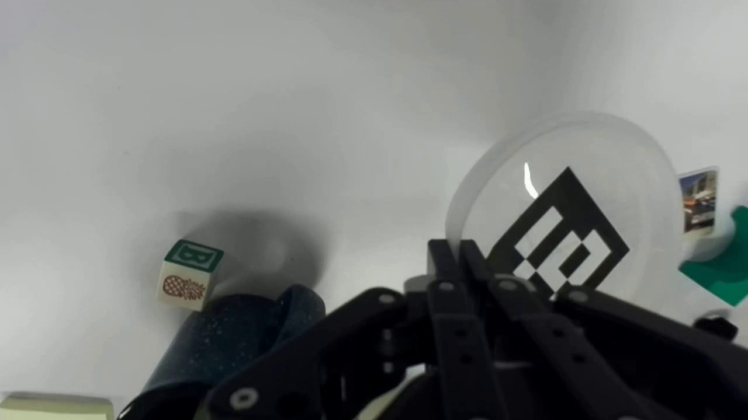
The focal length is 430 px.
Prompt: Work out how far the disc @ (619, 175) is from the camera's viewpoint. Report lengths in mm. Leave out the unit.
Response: 184

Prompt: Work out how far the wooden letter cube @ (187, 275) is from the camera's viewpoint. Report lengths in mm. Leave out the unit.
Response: 266

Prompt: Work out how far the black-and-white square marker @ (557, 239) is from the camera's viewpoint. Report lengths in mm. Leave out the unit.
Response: 187

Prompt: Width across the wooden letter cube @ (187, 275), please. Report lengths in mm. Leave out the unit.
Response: 33

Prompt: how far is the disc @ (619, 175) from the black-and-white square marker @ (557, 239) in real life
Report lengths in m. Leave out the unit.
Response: 0.038

